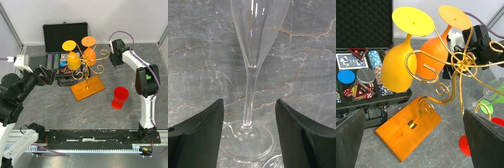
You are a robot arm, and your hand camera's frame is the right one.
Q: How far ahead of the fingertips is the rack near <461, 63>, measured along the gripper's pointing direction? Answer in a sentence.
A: To be level with the rack near <461, 63>, the gripper must still advance 15 centimetres.
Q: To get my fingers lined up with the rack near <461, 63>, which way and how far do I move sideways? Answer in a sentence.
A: Lining my fingers up with the rack near <461, 63> takes a sideways move of 8 centimetres right.
